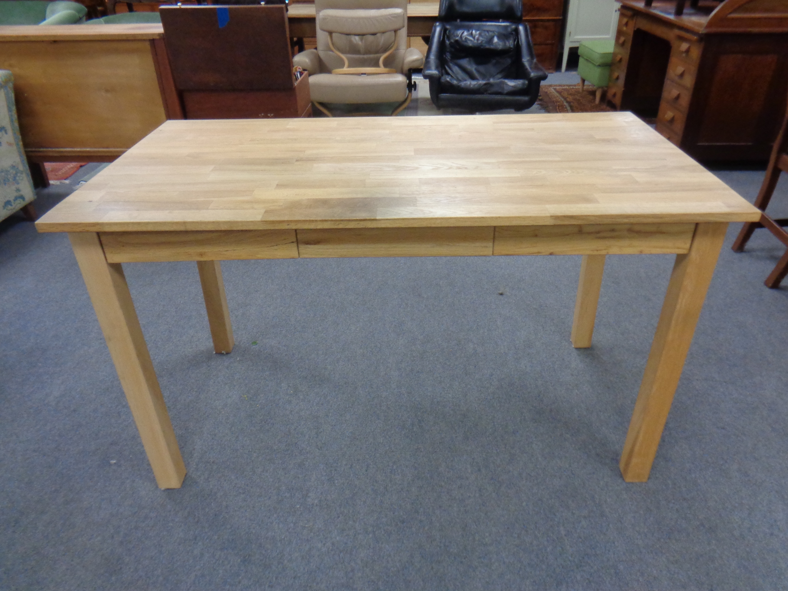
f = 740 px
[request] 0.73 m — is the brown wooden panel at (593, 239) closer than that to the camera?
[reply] No.
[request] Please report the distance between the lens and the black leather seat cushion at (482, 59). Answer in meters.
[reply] Its depth is about 4.62 m.
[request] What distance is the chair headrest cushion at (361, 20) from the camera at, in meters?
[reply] The camera is 4.28 m from the chair headrest cushion at (361, 20).
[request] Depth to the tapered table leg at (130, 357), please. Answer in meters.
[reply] Depth: 1.67 m.
